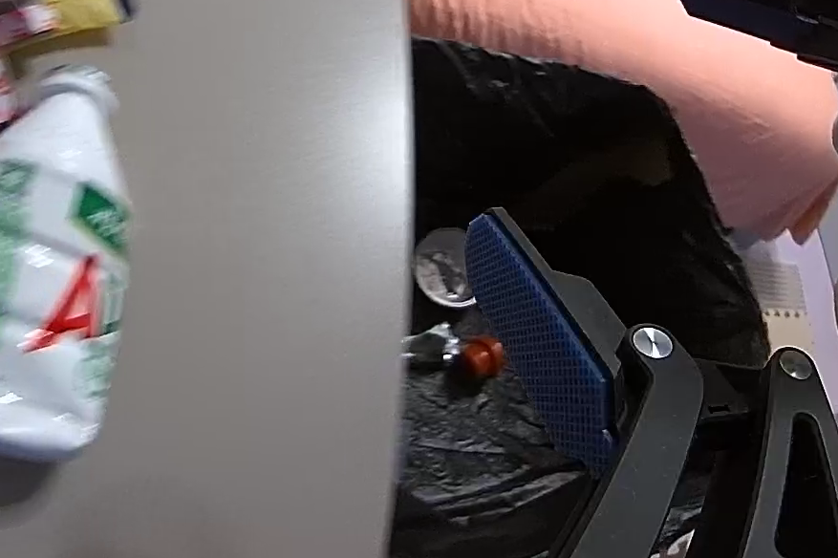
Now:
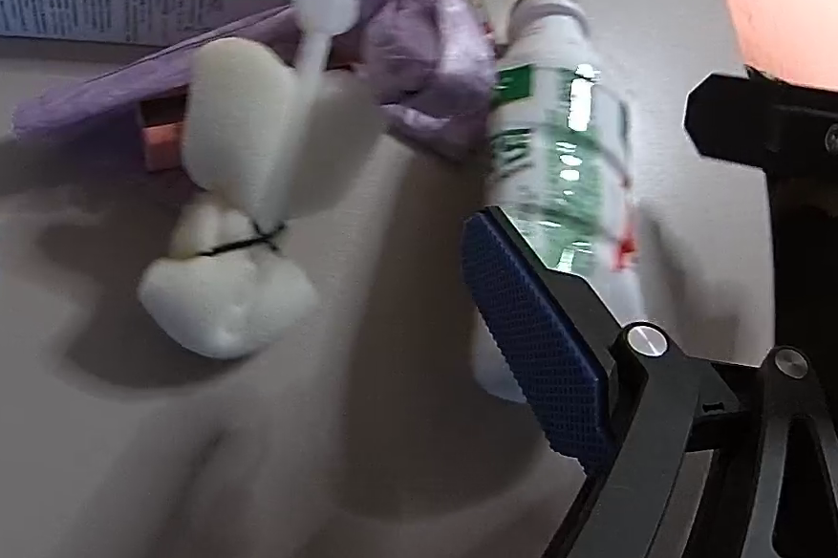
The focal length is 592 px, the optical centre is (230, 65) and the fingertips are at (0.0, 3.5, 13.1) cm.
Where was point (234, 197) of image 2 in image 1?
out of view
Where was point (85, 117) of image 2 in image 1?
out of view
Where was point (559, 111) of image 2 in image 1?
out of view
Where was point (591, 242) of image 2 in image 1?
out of view
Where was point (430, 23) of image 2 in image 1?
out of view
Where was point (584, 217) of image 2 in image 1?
out of view
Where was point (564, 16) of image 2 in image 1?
[68, 95]
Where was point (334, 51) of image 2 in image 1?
out of view
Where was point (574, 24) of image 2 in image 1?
[79, 101]
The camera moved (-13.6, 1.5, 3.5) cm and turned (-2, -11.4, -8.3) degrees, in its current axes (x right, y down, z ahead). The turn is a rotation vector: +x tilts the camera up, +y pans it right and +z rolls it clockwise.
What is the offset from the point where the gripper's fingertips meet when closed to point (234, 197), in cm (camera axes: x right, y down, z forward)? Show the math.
Match in image 1: out of view, so can't triangulate
Depth by eye ≈ 13.2 cm
Right of the camera = (x − centre x) × depth ÷ focal length = (234 − 230) × 13.2 ÷ 592 = 0.1 cm
Down from the camera = (y − centre y) × depth ÷ focal length = (197 − 65) × 13.2 ÷ 592 = 2.9 cm
From the fingertips = (right, down, depth) − fingertips = (0.1, 2.9, 13.2) − (0.0, 3.5, 13.1) = (0.1, -0.6, 0.1) cm
Between the fingers? yes
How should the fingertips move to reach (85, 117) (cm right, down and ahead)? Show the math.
Match in image 1: out of view, so can't triangulate
Depth by eye ≈ 15.2 cm
Right of the camera = (x − centre x) × depth ÷ focal length = (85 − 230) × 15.2 ÷ 592 = -3.7 cm
Down from the camera = (y − centre y) × depth ÷ focal length = (117 − 65) × 15.2 ÷ 592 = 1.3 cm
From the fingertips = (right, down, depth) − fingertips = (-3.7, 1.3, 15.2) − (0.0, 3.5, 13.1) = (-3.7, -2.2, 2.1) cm
Between the fingers? no
